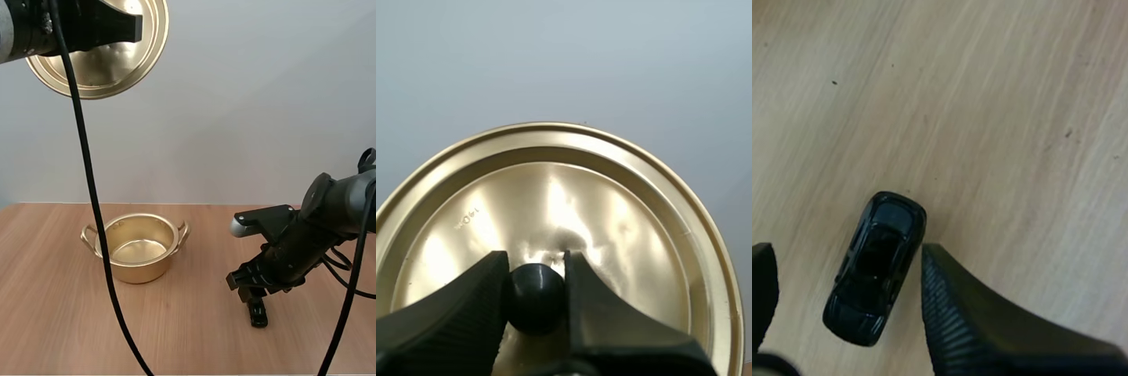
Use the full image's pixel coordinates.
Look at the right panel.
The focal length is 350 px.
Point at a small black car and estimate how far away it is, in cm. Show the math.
Pixel: (873, 273)
Edges: (845, 339), (904, 197)
Apparent span = sqrt((904 - 845)^2 + (339 - 197)^2) = 154 px
Real span: about 6.6 cm
Distance from the camera = focal length * real span / apparent span = 350 * 6.6 / 154 = 15.0 cm
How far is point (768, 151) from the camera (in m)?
0.174
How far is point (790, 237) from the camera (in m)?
0.169
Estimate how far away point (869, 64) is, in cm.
17.1
